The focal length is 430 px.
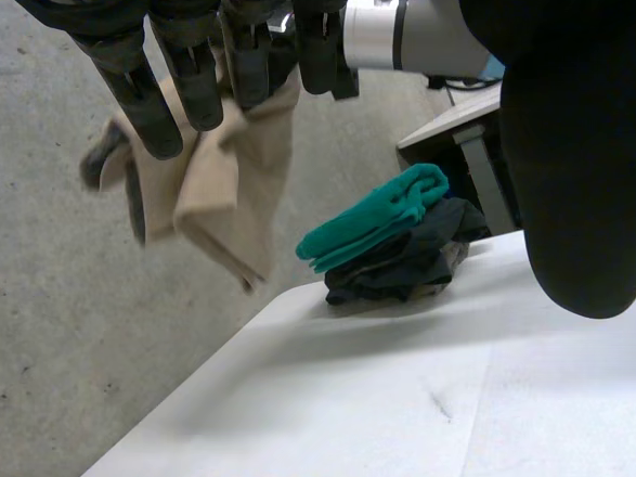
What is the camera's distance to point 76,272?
0.66 meters

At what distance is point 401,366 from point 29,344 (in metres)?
0.50

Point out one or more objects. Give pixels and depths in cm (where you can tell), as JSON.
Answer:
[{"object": "beige cloth", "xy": [232, 190]}, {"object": "green cloth", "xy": [377, 216], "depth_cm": 58.3}]

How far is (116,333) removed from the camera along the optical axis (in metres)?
0.69

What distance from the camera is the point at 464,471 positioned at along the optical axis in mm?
312

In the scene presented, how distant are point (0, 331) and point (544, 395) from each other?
25.54 inches

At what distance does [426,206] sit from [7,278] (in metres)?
0.59

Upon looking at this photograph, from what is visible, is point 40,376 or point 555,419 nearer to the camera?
point 555,419

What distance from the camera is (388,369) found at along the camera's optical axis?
19.17 inches

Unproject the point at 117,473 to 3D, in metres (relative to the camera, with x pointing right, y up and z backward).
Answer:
(-0.260, -0.304, -0.548)

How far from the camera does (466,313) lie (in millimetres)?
526

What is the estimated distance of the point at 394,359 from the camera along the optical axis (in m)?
0.50

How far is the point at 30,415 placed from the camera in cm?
57.0

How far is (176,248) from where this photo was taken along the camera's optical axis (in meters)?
0.81

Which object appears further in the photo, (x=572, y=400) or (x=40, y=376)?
(x=40, y=376)

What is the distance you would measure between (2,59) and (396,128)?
1432 millimetres

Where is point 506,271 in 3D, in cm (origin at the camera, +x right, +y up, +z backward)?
(26.3, -4.6, -58.3)

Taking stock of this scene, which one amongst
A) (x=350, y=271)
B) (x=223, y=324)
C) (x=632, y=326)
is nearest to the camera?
(x=632, y=326)
